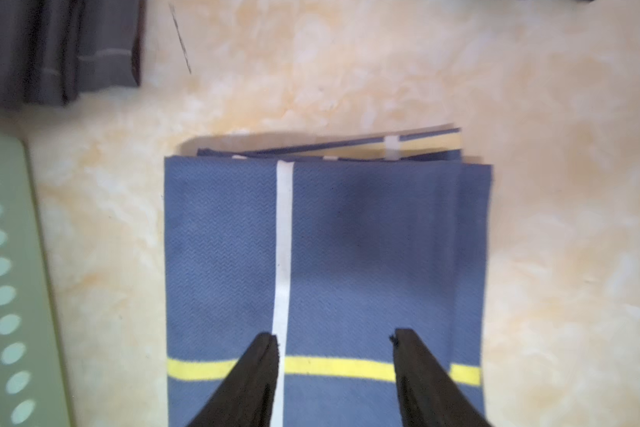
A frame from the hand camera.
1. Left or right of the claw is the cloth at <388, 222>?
Right
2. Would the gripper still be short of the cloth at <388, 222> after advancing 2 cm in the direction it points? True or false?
True
